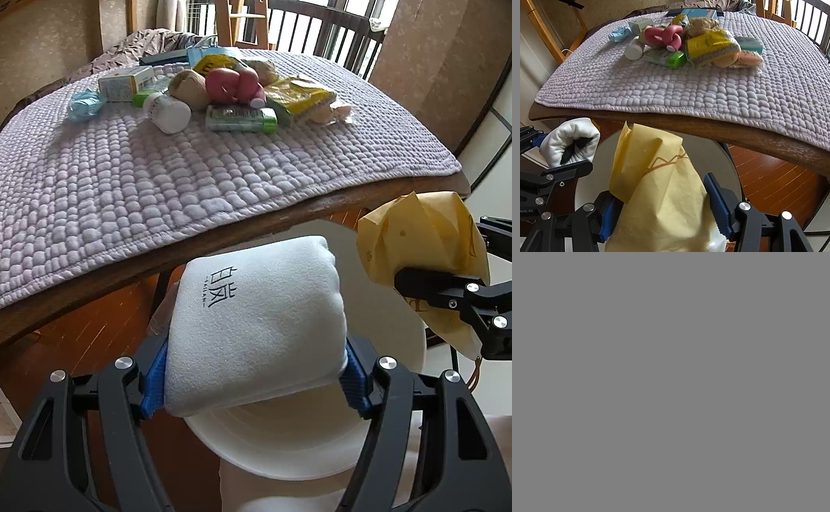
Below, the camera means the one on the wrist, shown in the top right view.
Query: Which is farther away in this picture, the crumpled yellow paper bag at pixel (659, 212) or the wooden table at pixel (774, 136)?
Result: the wooden table
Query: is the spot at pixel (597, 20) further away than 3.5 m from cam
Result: no
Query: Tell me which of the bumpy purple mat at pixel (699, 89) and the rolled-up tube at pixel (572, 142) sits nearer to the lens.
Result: the rolled-up tube
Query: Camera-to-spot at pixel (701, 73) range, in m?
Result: 0.198 m
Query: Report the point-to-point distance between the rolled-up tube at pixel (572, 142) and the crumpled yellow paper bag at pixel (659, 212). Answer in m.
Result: 0.122 m
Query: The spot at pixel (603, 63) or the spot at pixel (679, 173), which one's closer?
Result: the spot at pixel (679, 173)
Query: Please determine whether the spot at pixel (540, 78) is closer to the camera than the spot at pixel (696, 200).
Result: no
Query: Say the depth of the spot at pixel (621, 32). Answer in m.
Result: 0.294 m
